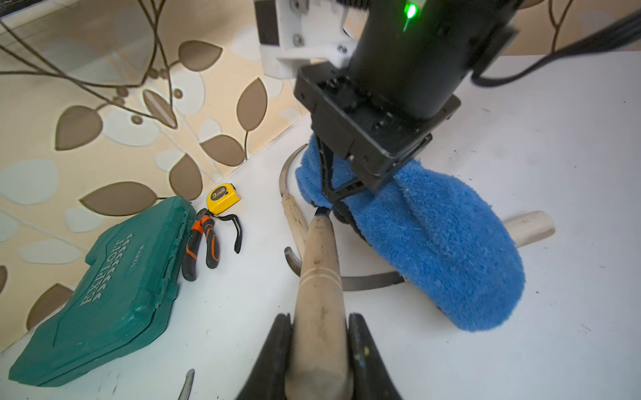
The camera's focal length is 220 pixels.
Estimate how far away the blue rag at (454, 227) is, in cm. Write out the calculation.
Real size ≈ 6.8 cm
Endpoints: (407, 278), (481, 198)
Size in pixels = √((481 − 407)² + (278 − 198)²) = 109 px
Distance from the camera = focal length × real size / size in pixels = 220 × 6.8 / 109 = 13.7 cm
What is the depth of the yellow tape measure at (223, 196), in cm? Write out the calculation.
Real size ≈ 5.8 cm
Endpoints: (207, 207), (234, 189)
Size in pixels = √((234 − 207)² + (207 − 189)²) = 32 px
Distance from the camera = focal length × real size / size in pixels = 220 × 5.8 / 32 = 39.9 cm
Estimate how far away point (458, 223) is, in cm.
13.6
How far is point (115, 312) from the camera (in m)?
0.277
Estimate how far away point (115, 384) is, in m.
0.276
